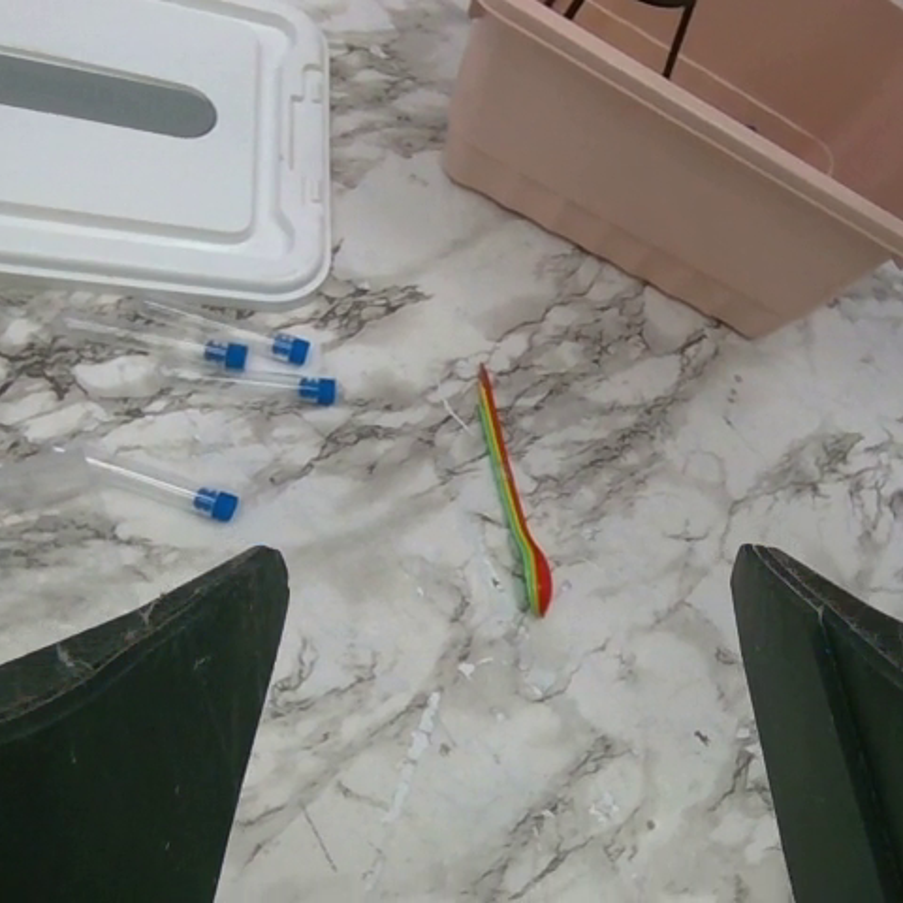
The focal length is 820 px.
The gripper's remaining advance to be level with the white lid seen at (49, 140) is 12 in.
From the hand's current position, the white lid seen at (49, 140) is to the left.
